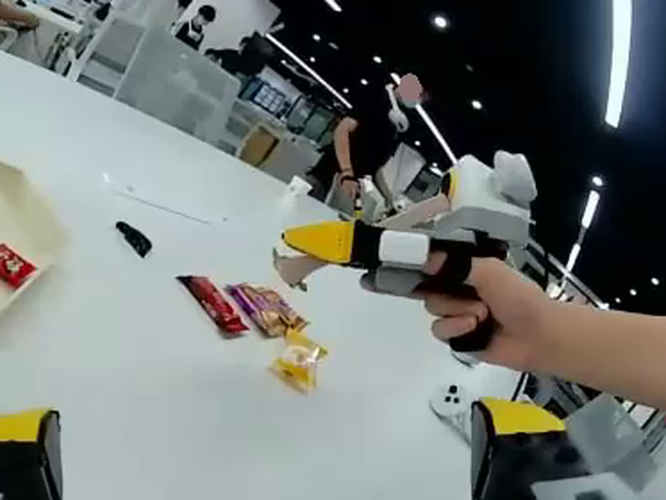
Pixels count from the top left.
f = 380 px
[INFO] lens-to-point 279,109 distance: 499.5 cm
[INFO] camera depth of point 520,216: 25.9 cm
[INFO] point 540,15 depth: 245.9 cm
